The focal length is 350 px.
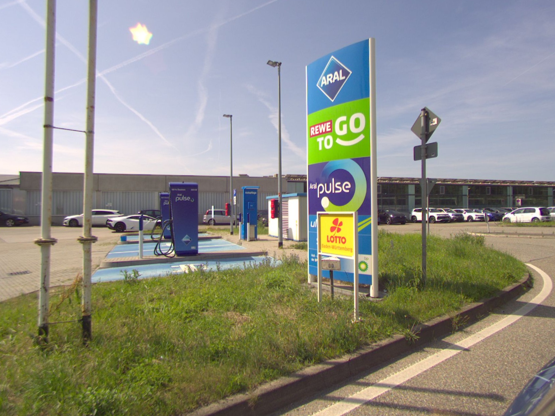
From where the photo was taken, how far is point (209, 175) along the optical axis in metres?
34.7

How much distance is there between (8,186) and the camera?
29.0 m

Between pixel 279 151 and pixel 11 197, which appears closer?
pixel 279 151

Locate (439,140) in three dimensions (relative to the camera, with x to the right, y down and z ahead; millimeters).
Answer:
(2479, -992, 5448)

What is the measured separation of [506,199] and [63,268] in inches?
2119

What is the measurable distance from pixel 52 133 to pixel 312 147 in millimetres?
4074

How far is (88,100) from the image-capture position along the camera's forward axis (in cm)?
335

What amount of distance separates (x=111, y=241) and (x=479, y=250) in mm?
15560

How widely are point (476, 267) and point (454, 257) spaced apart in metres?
1.10

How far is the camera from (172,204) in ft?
34.0

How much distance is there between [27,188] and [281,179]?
28022 millimetres

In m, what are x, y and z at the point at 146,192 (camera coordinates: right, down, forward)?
(-12.51, -1.42, 32.92)

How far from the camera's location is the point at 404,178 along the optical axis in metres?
43.9

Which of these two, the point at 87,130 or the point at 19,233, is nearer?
the point at 87,130

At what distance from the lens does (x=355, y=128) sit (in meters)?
5.52

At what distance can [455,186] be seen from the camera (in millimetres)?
47217

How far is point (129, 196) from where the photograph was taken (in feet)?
106

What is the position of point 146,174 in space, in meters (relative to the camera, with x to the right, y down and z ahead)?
(-12.42, -3.03, 32.74)

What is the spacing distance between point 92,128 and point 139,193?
31.4m

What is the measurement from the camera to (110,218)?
24.3 m

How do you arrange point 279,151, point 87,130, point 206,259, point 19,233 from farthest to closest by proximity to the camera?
point 19,233
point 279,151
point 206,259
point 87,130

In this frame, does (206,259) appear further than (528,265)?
Yes

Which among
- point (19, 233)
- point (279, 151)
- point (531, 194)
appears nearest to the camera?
point (279, 151)
